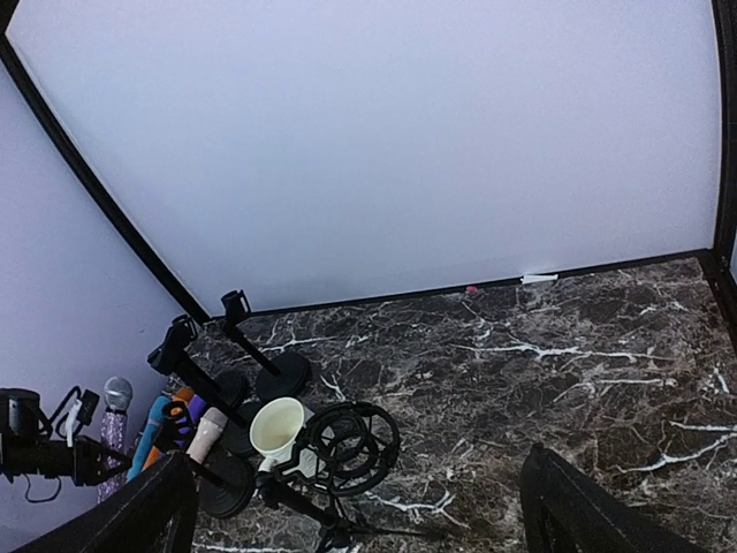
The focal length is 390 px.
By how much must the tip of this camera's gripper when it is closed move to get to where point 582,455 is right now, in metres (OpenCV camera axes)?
(0.257, 0.153, 0.277)

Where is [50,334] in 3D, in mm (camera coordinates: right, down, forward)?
(-667, 124, 669)

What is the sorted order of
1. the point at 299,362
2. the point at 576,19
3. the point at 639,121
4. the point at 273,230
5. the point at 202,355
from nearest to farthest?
the point at 576,19 < the point at 639,121 < the point at 299,362 < the point at 273,230 < the point at 202,355

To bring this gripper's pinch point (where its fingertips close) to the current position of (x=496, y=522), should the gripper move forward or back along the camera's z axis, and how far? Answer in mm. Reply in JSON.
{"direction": "forward", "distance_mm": 268}

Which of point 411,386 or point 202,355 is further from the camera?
point 202,355

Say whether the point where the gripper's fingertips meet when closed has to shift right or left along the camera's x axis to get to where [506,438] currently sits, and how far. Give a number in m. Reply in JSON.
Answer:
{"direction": "right", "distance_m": 0.182}

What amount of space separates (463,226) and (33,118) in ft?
3.203

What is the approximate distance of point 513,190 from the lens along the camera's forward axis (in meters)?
0.548

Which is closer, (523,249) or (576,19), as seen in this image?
(576,19)

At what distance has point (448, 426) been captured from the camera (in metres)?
0.487

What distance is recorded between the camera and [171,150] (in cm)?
67.9

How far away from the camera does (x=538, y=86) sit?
43.3 cm

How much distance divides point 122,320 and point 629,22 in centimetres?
111.5

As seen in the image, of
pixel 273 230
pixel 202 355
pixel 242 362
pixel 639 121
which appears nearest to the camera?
pixel 639 121

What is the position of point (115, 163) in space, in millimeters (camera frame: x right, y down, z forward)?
(-541, -255, 743)

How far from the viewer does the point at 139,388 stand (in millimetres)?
846

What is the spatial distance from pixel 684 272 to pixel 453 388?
407 mm

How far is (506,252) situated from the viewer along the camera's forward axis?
62.6 centimetres

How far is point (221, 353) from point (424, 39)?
0.747 meters

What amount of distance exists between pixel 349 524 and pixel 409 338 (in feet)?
1.078

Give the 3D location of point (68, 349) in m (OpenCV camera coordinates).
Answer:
(-0.642, 0.161, 0.703)

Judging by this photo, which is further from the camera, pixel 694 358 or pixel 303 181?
pixel 303 181

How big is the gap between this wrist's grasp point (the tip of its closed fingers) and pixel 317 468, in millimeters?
263

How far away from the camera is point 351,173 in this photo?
0.611 meters

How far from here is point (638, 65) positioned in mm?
361

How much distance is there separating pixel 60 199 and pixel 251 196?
0.492 m

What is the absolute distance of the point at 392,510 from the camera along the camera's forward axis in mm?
427
